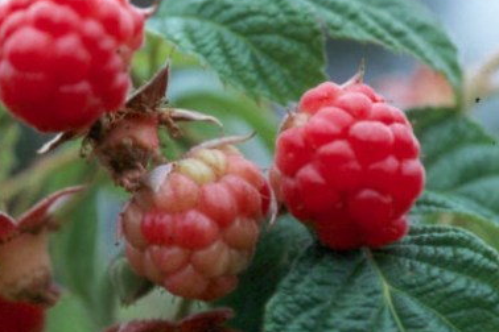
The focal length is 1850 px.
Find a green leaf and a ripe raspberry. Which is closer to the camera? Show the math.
Green leaf: at (291, 23), depth ≈ 21.7 cm
Ripe raspberry: at (62, 49), depth ≈ 18.3 cm
Depths: 18.3 < 21.7
Closer: ripe raspberry
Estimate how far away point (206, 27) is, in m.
0.22
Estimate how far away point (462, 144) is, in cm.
23.4
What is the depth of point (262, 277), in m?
0.21
